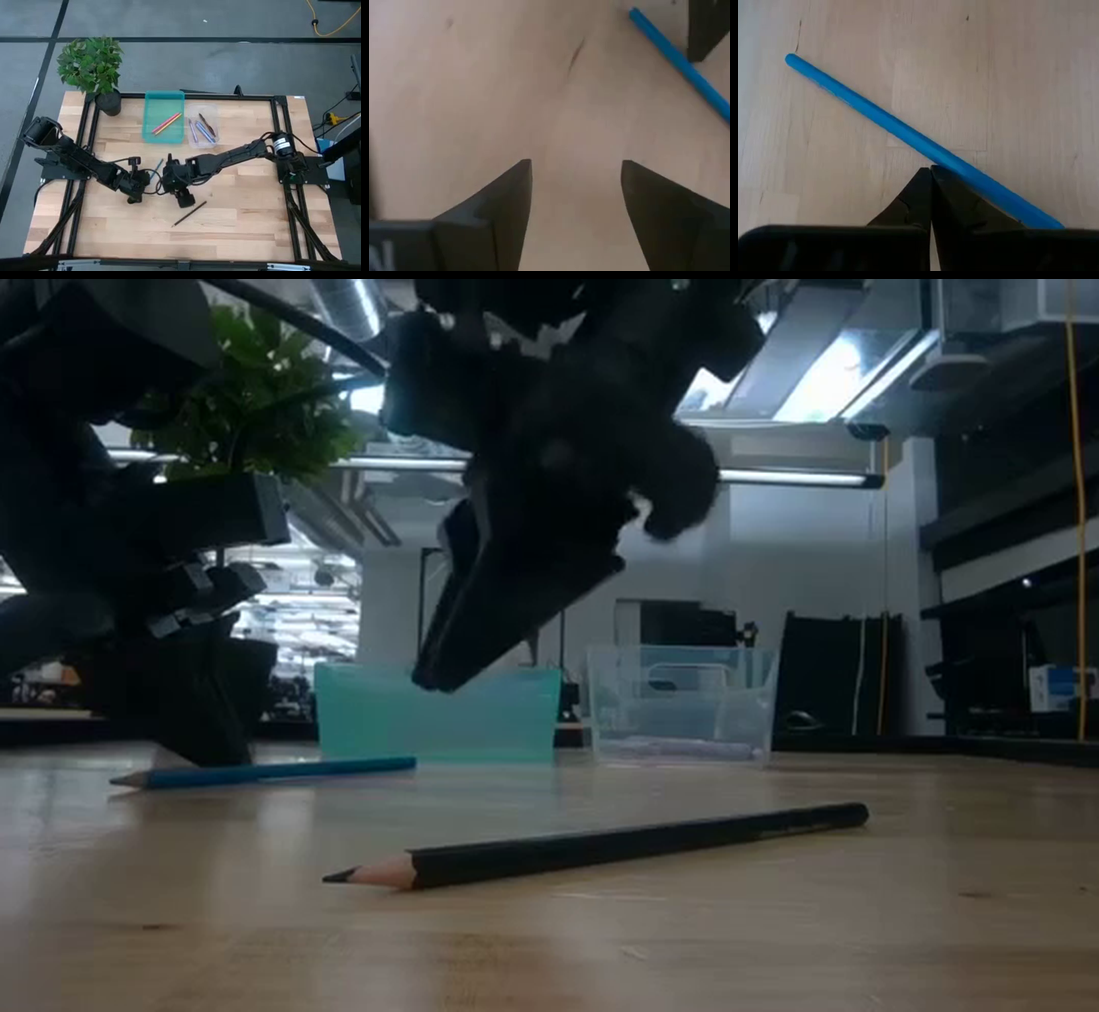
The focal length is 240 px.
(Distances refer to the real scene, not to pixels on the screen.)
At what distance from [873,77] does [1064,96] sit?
0.275ft

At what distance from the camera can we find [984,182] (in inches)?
3.74

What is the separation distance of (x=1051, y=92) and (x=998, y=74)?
0.85 inches

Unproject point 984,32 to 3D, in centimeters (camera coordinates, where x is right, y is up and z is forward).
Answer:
(3.0, 4.6, 11.2)

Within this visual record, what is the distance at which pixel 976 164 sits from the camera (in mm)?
100

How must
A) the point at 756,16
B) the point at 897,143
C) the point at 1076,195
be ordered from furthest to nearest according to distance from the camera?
the point at 756,16
the point at 897,143
the point at 1076,195

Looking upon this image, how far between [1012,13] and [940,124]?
6.0 cm

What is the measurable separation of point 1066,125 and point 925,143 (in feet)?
0.18

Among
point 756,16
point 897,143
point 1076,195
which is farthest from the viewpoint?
point 756,16

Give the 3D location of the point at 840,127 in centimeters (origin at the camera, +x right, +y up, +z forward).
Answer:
(-4.0, 0.4, 12.0)

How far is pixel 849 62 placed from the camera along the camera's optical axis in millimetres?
125

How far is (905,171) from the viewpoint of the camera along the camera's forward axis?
0.359 feet

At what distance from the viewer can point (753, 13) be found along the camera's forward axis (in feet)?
0.47

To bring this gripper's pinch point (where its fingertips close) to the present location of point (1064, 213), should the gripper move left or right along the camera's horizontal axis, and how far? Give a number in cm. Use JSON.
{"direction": "right", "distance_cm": 4.9}

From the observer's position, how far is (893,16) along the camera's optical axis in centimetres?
12.4

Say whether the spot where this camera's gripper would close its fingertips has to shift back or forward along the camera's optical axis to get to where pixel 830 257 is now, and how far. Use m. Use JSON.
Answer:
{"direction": "back", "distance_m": 0.074}

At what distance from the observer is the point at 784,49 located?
0.445ft

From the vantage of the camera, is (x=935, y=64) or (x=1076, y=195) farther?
(x=935, y=64)

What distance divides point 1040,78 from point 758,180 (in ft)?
0.47

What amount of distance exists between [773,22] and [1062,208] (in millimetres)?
175

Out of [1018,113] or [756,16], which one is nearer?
[1018,113]

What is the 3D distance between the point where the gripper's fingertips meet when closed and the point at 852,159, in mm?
37

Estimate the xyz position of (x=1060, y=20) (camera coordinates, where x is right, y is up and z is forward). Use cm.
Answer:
(6.0, 4.9, 10.6)

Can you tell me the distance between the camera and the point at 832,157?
4.65 inches

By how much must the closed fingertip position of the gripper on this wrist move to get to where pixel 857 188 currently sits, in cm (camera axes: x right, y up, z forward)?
(-3.3, -0.5, 0.3)

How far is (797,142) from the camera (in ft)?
0.40

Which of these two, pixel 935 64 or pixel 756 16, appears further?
pixel 756 16
